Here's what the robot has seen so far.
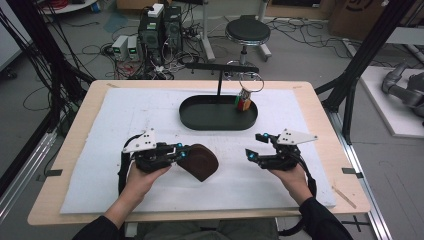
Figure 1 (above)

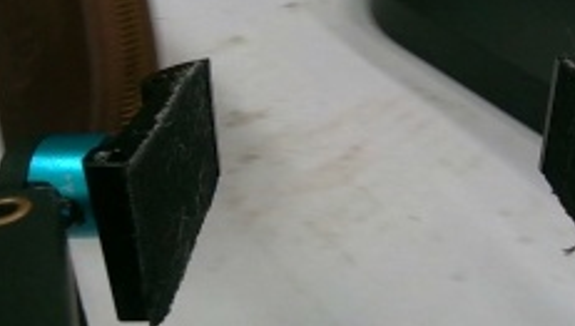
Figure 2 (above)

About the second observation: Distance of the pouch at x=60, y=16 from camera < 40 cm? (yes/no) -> Yes
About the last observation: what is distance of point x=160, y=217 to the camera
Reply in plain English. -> Roughly 8.4 cm.
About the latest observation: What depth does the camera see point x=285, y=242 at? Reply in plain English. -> About 22.3 cm.
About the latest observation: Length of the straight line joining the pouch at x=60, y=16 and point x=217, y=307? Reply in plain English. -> I get 11.6 cm.
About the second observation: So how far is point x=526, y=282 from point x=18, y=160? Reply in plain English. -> Around 17.5 cm, point to point.
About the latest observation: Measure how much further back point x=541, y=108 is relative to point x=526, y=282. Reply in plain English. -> Close to 4.2 cm.
